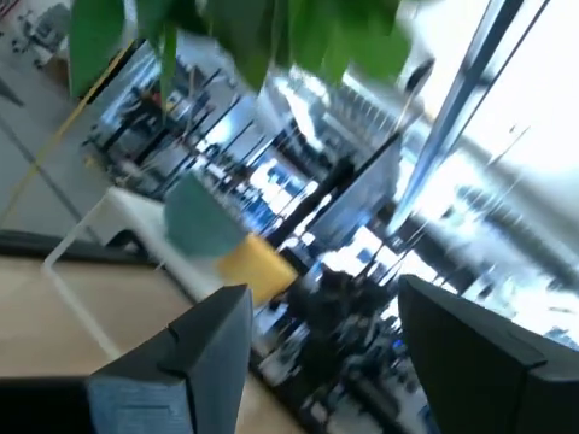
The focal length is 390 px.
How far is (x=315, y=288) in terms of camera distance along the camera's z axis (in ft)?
2.051

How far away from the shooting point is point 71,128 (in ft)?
13.860

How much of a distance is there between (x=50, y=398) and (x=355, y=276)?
0.652 m

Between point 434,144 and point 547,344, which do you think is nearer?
point 547,344

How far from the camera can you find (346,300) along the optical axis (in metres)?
0.610

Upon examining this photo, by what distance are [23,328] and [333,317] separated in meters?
0.391

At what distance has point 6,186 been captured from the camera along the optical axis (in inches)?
94.16

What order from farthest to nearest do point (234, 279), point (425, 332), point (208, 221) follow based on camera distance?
1. point (234, 279)
2. point (208, 221)
3. point (425, 332)

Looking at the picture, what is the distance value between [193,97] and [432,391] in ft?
14.492

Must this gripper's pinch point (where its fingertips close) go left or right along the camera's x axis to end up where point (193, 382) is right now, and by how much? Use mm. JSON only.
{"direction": "left", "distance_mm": 24}

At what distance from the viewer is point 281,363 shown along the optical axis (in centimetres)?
81.5

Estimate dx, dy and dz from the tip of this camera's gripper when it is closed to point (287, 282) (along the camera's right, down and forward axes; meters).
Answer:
(-0.012, 0.077, 0.469)

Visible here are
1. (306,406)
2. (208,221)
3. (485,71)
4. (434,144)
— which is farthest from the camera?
(434,144)

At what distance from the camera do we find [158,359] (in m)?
0.062

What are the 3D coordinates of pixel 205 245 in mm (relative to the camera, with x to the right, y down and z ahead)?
(-102, 35, 475)

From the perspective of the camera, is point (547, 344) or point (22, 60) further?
point (22, 60)

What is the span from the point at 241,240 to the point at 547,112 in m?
3.338

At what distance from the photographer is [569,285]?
4194mm

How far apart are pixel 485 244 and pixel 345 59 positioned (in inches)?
188.45

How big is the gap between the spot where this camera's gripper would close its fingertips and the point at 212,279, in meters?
0.421

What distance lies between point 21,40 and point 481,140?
4802mm

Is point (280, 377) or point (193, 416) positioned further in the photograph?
point (280, 377)

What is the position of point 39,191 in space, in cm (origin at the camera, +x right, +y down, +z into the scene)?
(-173.6, -17.9, 267.3)

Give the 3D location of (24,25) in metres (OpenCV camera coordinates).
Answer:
(-2.789, -2.013, 4.061)

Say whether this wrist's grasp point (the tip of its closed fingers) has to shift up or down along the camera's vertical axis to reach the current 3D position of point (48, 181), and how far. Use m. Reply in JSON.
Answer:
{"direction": "up", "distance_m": 0.287}

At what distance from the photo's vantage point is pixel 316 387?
2.376ft

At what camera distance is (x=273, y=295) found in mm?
599
